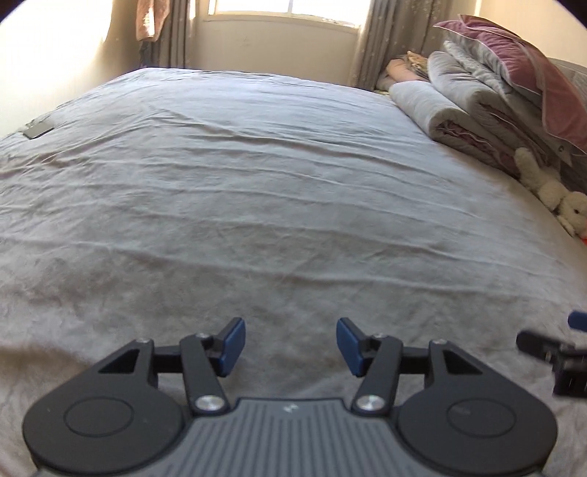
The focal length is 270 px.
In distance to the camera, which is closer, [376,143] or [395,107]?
[376,143]

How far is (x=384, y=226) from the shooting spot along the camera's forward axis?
0.291m

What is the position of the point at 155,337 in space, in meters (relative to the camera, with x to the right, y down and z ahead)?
(-0.089, 0.052, 0.160)

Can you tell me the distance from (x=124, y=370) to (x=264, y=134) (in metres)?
0.450

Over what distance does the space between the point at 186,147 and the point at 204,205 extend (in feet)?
0.569

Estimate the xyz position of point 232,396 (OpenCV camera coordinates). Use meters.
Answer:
(-0.033, 0.079, 0.140)

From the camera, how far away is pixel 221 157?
366 mm

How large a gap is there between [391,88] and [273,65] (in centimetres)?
140.7

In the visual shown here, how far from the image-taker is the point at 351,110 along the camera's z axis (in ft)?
2.436

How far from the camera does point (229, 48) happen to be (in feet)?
6.037

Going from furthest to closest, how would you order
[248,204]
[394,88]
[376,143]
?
[394,88]
[376,143]
[248,204]

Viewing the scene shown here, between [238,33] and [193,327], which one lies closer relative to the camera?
[193,327]

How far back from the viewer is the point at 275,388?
0.488ft

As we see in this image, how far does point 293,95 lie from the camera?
80.0 cm

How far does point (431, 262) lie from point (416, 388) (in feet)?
0.481

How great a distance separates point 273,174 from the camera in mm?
342

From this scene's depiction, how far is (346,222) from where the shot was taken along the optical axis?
0.938 feet

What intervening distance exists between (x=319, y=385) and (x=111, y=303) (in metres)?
0.159

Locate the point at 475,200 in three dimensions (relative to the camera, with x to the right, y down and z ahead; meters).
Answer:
(0.342, -0.106, 0.413)

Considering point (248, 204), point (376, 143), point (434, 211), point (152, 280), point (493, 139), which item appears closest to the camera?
point (152, 280)

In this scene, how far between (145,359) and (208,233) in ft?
0.585

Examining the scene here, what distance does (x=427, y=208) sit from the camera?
350 millimetres

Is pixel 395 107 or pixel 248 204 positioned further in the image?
pixel 395 107
